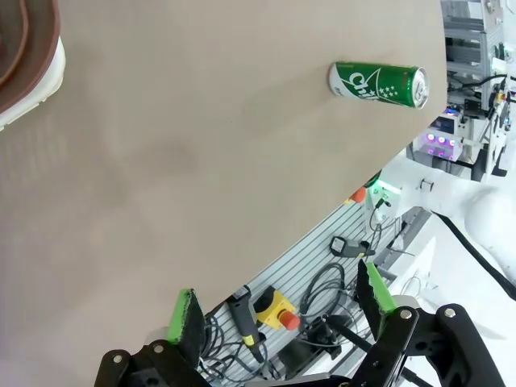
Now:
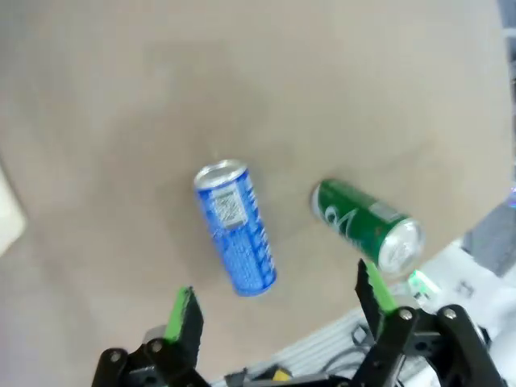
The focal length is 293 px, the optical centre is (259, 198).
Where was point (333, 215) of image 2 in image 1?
[359, 77]
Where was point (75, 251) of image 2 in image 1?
[121, 113]
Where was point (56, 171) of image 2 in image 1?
[117, 18]
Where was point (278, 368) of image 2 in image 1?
[274, 289]
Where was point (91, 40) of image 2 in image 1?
out of view
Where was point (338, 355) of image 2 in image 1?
[320, 272]
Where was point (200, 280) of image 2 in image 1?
[246, 147]
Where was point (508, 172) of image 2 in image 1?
[443, 90]
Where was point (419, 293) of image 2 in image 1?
[382, 200]
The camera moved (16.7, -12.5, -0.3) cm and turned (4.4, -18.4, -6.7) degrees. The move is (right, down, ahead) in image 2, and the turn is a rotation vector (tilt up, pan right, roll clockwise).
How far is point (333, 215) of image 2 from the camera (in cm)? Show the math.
Match in image 1: (359, 77)
Lens distortion: too large to triangulate
Depth by eye ≈ 29.0 cm
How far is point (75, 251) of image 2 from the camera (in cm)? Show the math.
Match in image 1: (121, 113)
Lens distortion: too large to triangulate
Depth by eye ≈ 27.4 cm
